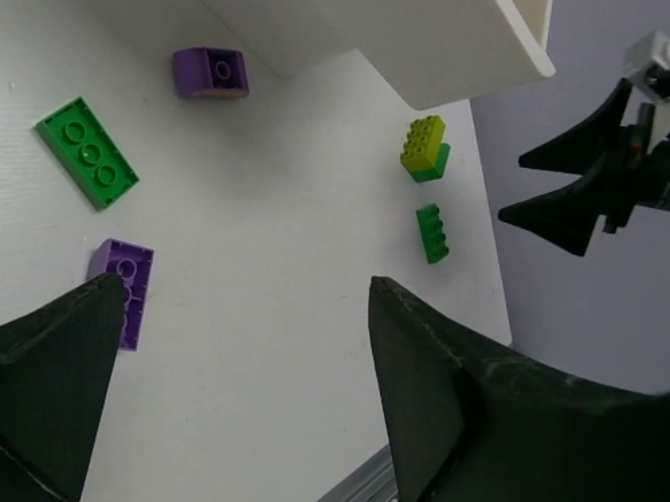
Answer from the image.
From the camera's own point of view, is the green brick at (74,134) toward its left or right?
Answer: Left
Suppose someone pokes the purple brick at (206,71) so it slides right in the picture; does it go away from the centre or toward the centre of the frame?
Answer: Toward the centre
